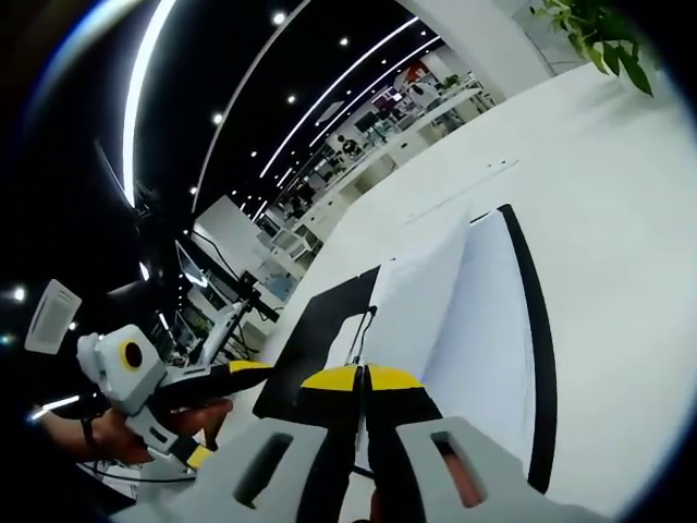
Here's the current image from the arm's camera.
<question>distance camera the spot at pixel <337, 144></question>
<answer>Its depth is about 542 centimeters.</answer>
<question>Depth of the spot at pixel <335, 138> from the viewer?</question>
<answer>535 centimeters from the camera.</answer>
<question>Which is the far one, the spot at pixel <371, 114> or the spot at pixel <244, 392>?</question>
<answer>The spot at pixel <371, 114> lies farther out.</answer>
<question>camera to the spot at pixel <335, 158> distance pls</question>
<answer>Estimated at 535 centimeters.</answer>
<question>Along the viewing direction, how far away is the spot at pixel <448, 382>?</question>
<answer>Roughly 16 centimeters.</answer>
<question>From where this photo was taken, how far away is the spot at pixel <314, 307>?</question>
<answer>52 centimeters from the camera.</answer>
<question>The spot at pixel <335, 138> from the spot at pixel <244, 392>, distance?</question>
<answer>Around 610 centimeters.</answer>
